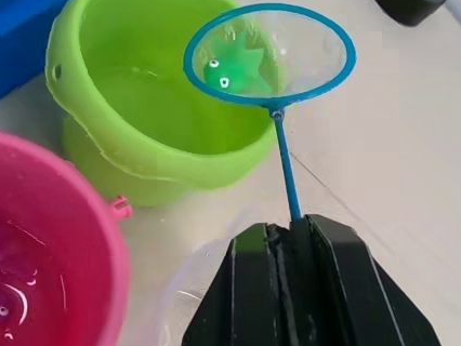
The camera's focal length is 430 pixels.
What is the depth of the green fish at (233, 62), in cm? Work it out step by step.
True span ≈ 2.4 cm
Endpoints: (208, 62), (261, 62)
Apparent span = 261 - 208 = 53 px
Depth = focal length × true span / apparent span = 430 × 2.4 / 53 = 19.5 cm
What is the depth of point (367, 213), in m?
0.355
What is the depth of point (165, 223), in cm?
25.5
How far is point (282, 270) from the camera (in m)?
0.074
